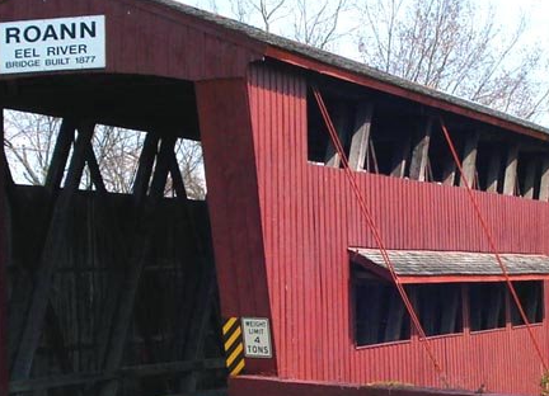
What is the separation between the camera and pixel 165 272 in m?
21.6

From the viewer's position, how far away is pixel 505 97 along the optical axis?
4393 cm

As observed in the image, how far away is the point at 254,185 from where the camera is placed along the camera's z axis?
14.0 meters

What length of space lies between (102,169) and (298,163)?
74.1 ft

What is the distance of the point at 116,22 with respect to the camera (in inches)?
572

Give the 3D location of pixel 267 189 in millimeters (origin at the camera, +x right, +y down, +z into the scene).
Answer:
(-81, -96, 14232)

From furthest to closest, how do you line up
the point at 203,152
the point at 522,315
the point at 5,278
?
1. the point at 522,315
2. the point at 5,278
3. the point at 203,152

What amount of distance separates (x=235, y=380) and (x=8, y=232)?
4.80 metres

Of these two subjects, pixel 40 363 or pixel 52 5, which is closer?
pixel 52 5

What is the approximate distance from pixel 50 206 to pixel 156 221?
10.7ft

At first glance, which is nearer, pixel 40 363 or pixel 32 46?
pixel 32 46

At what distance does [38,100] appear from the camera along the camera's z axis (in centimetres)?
1768

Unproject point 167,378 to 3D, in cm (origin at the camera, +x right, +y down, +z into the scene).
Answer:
(-191, 323, 2177)

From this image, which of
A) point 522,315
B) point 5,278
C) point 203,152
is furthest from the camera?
point 522,315

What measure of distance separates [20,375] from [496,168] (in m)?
9.73

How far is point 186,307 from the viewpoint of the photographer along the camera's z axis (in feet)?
71.8

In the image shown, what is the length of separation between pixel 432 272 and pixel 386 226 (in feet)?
3.05

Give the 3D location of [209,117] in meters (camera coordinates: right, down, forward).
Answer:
(-0.76, -0.93, 14.13)

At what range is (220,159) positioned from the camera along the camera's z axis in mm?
14168

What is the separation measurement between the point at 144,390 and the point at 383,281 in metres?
5.81

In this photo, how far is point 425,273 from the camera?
16898 millimetres

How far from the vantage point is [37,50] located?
1487cm

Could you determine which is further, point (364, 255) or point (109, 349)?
point (109, 349)
